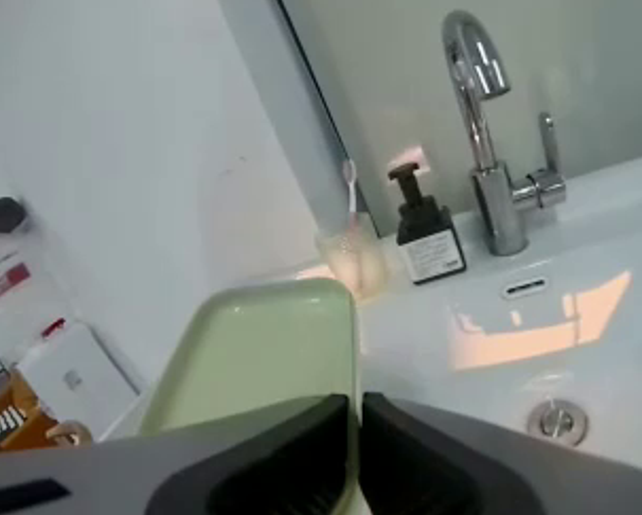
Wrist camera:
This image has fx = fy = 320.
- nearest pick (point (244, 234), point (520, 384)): point (520, 384)
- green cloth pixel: can't see any green cloth
